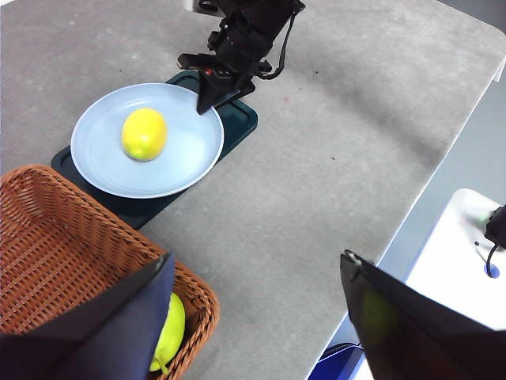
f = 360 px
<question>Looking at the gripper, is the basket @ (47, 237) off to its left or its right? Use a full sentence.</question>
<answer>To reach the basket @ (47, 237), the hand has to go left.</answer>
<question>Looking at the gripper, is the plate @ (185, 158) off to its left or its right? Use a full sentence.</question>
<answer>To reach the plate @ (185, 158), the hand has to go left.</answer>
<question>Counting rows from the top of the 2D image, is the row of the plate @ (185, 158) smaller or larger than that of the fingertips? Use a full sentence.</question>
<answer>The row number is smaller for the plate @ (185, 158).</answer>
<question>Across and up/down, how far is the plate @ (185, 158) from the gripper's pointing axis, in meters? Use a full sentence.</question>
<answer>It's 0.106 meters to the left and 0.065 meters down in the gripper's frame.</answer>
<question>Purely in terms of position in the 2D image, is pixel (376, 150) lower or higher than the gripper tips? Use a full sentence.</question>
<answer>In the 2D image, pixel (376, 150) appears higher than the gripper tips.</answer>
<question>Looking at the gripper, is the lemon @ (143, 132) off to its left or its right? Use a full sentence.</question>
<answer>To reach the lemon @ (143, 132), the hand has to go left.</answer>
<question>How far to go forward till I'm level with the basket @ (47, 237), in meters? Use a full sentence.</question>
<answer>Depth-wise, along the approach, the basket @ (47, 237) lies in front of the fingers by 0.279 meters.</answer>
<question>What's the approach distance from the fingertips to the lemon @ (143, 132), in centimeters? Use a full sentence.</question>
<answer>The fingertips would come level with the lemon @ (143, 132) after a forward move of 36.3 centimeters.</answer>
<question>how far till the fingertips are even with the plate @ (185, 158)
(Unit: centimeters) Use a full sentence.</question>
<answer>The forward distance from the fingertips along the tool axis to the plate @ (185, 158) is 38.8 centimeters.</answer>
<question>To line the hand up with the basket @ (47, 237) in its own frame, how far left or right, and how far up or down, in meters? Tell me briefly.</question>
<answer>You'd move 0.254 meters to the left and 0.133 meters down.</answer>
